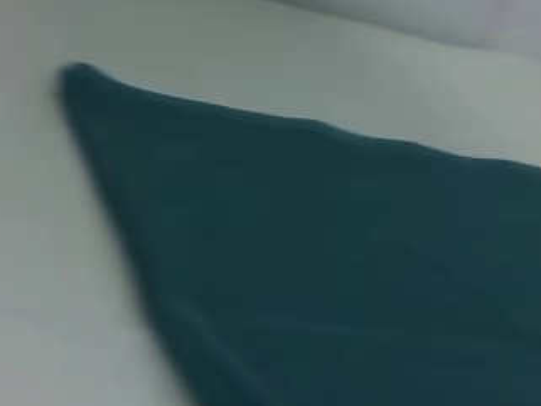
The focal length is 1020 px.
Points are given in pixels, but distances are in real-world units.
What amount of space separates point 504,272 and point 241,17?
382 mm

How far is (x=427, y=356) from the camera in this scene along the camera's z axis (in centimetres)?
45.4

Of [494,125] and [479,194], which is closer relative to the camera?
[479,194]

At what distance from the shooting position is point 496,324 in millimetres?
506

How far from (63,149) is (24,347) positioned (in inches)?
7.02

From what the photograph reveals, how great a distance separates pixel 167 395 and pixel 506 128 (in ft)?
1.75

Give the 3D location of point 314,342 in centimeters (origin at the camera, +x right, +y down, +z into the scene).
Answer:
(1.8, 5.8, 43.0)

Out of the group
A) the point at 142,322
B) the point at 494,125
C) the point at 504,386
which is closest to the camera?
the point at 142,322

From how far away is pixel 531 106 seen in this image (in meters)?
0.92

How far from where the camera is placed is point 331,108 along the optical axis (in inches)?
28.56

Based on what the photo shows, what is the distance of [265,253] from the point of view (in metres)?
0.49

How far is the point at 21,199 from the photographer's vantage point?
0.45 meters

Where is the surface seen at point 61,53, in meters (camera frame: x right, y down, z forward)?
(-0.131, -0.095, 0.640)

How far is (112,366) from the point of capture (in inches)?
14.40

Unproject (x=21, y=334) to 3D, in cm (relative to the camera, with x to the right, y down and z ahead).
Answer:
(-9.0, 4.8, 36.3)

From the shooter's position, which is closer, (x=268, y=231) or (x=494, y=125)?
(x=268, y=231)

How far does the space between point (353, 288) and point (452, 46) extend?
1.942 feet

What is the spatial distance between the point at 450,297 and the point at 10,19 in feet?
1.12

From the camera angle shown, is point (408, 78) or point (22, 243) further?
point (408, 78)

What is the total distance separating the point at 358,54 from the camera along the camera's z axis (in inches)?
34.86

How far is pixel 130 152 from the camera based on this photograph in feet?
1.74

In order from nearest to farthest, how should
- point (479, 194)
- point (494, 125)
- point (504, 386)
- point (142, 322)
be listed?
point (142, 322)
point (504, 386)
point (479, 194)
point (494, 125)

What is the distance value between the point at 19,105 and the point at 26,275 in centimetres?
17.2
